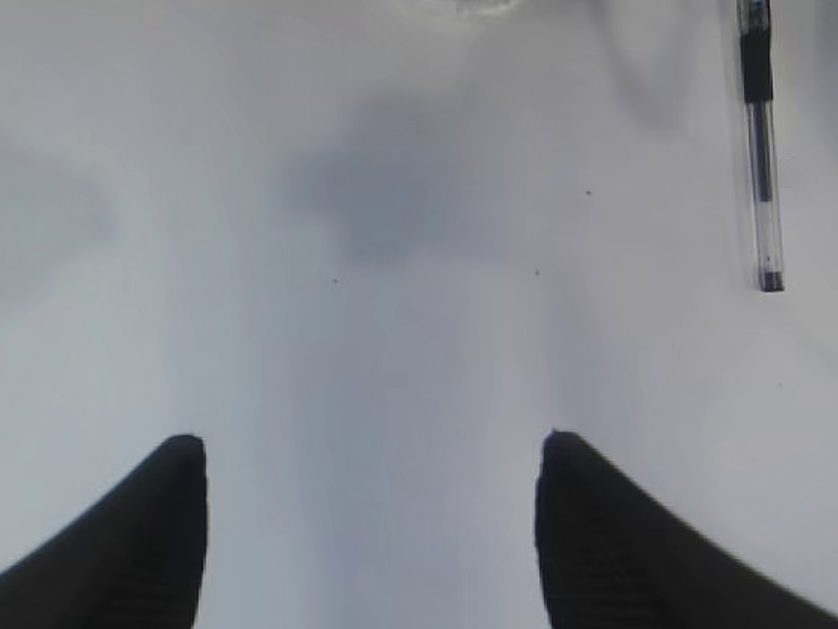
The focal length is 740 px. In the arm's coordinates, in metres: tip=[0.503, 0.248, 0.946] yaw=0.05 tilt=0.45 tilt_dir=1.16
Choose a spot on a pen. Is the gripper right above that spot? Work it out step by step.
Pen: pixel (764, 185)
Where the gripper would land: (273, 387)
Offset right in the image ≈ 0.215 m
Offset up in the image ≈ 0.086 m
Image right, in the arm's axes = (cos(yaw), sin(yaw)) = (cos(0.05), sin(0.05)) = (0.999, 0.050)
Image up, in the arm's axes = (-sin(yaw), cos(yaw)) = (-0.050, 0.999)
Move = offset right * image right + offset up * image up = 0.215 * (0.999, 0.050) + 0.086 * (-0.050, 0.999) = (0.210, 0.097) m
New position = tip + move = (0.503, 0.248) + (0.210, 0.097) = (0.713, 0.345) m
Distance to move = sqrt(0.210^2 + 0.097^2) = 0.231 m
Lined up (within 0.02 m)? 0.231 >= 0.02, so no
